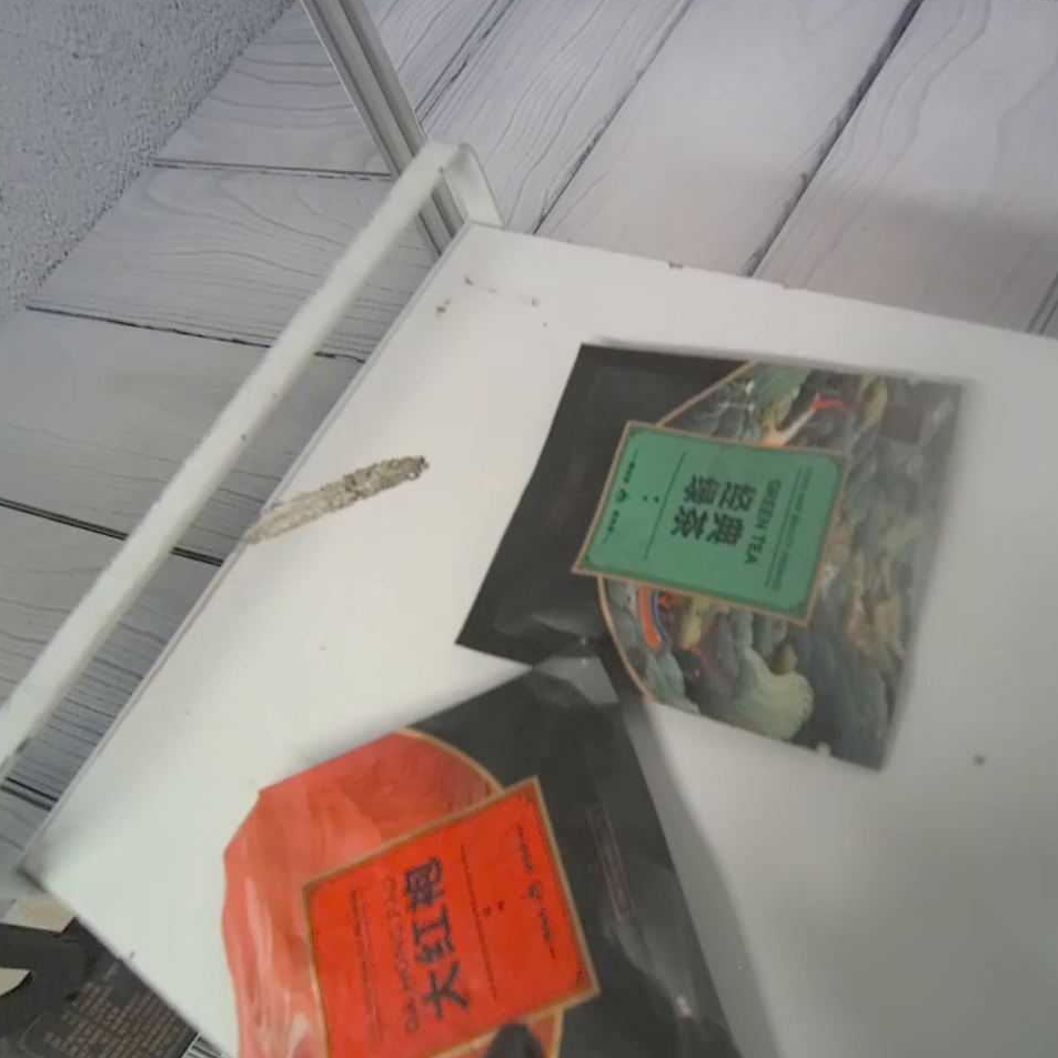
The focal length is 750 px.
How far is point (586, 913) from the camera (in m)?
0.133
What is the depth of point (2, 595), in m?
0.489
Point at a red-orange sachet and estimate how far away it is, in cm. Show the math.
Position in the image: (416, 941)
Opposite edges: (239, 1040), (672, 870)
Apparent span = sqrt((672 - 239)^2 + (1040 - 870)^2) = 465 px
Actual span: about 8.5 cm
Distance = focal length * actual span / apparent span = 750 * 8.5 / 465 = 13.7 cm
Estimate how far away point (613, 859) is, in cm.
13.6
